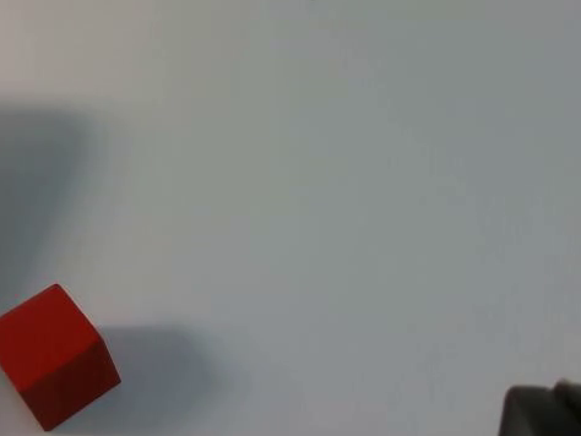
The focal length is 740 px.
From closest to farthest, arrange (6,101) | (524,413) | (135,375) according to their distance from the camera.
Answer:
(524,413) → (135,375) → (6,101)

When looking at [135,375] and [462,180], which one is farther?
[462,180]

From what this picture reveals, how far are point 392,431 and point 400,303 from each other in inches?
3.35

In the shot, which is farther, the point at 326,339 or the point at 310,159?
the point at 310,159

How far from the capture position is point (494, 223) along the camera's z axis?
502 mm

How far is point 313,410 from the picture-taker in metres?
0.42

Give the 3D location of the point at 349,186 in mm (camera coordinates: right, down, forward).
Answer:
(42, -22, 529)

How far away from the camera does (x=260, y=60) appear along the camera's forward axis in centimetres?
62.5

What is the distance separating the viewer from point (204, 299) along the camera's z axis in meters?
0.47

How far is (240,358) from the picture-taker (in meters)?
0.44

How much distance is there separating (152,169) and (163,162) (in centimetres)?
1.0

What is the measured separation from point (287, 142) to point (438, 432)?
245 mm

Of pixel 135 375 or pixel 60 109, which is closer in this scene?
pixel 135 375

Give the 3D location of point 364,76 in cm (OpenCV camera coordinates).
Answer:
(5.9, -11.4, 60.5)

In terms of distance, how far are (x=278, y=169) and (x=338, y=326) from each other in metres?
0.14

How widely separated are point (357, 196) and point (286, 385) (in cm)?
15.3

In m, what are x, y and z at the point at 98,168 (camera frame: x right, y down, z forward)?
(-0.142, -0.037, 0.551)

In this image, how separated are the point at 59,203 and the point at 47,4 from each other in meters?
0.25

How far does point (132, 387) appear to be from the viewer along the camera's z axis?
43.4cm

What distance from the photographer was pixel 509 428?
11.6 centimetres

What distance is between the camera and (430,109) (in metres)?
0.58

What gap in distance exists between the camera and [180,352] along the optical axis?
0.45 meters

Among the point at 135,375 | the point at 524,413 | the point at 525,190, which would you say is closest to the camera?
the point at 524,413
